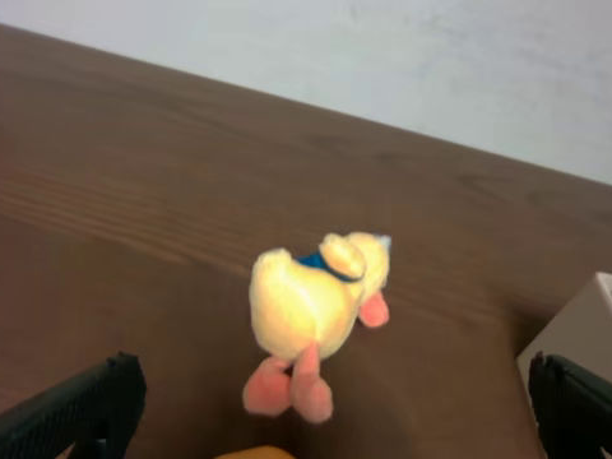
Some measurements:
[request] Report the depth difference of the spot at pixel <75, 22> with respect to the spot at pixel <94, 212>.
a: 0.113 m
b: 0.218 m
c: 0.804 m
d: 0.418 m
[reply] b: 0.218 m
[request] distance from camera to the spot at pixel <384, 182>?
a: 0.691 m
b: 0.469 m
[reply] b: 0.469 m
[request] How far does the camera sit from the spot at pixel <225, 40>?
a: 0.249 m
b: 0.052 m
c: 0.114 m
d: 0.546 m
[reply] d: 0.546 m
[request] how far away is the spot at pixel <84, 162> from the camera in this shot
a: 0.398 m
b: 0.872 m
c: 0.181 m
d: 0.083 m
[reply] a: 0.398 m
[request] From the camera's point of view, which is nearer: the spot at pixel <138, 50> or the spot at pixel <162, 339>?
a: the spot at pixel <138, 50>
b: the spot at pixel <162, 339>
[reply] b: the spot at pixel <162, 339>
